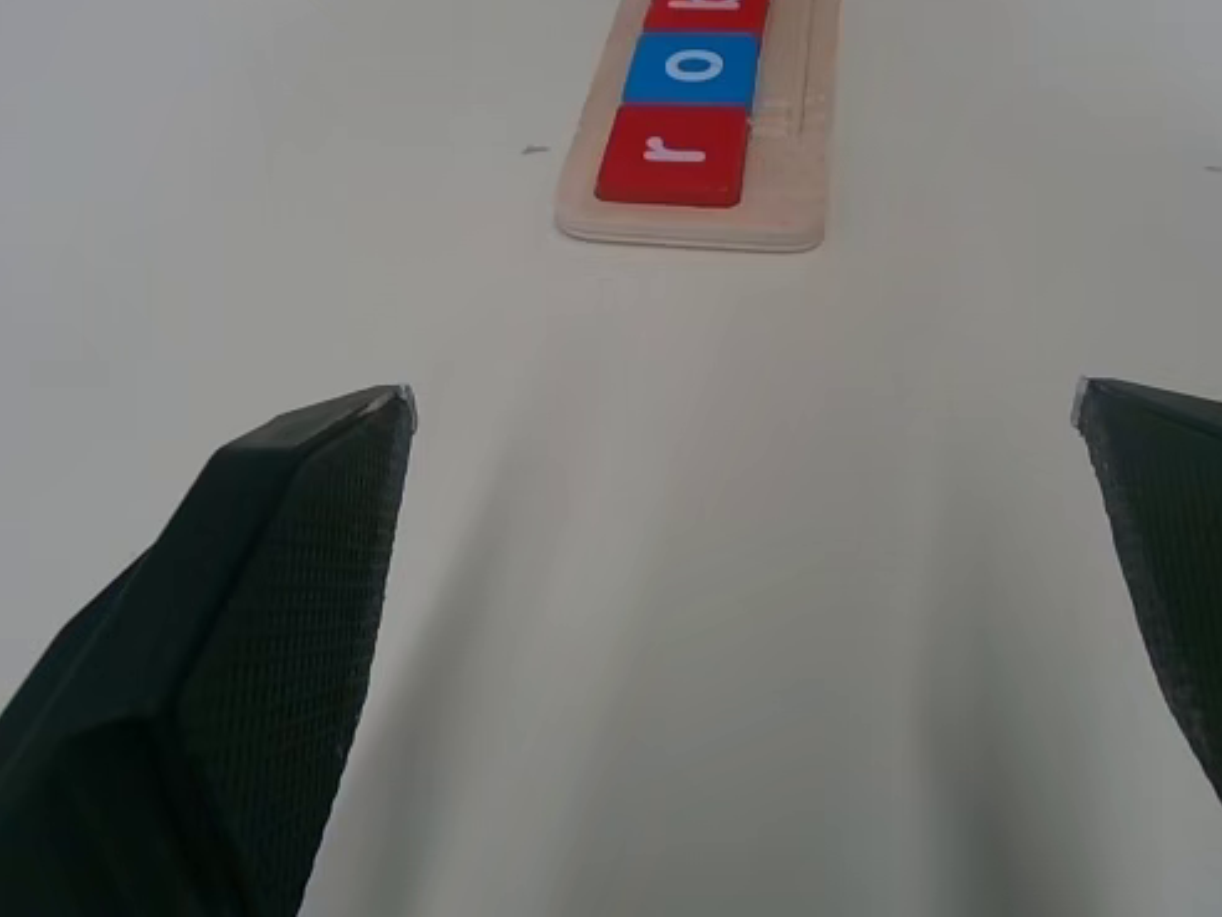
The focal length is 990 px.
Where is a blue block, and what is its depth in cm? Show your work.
Position in the image: (679, 70)
Opposite edges: (630, 66), (757, 73)
Size in the image = √((757 - 630)² + (73 - 66)²) = 127 px
True size ≈ 3.3 cm
Depth = focal length · true size / size in the image = 990 · 3.3 / 127 = 25.7 cm
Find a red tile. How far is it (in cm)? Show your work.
Position in the image: (669, 152)
Opposite edges: (606, 151), (742, 158)
Size in the image = √((742 - 606)² + (158 - 151)²) = 136 px
True size ≈ 3.3 cm
Depth = focal length · true size / size in the image = 990 · 3.3 / 136 = 24.0 cm
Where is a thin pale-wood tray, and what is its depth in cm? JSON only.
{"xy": [778, 219], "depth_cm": 22.1}
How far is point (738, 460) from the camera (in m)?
0.19
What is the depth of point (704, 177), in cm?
22.7
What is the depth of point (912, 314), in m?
0.21
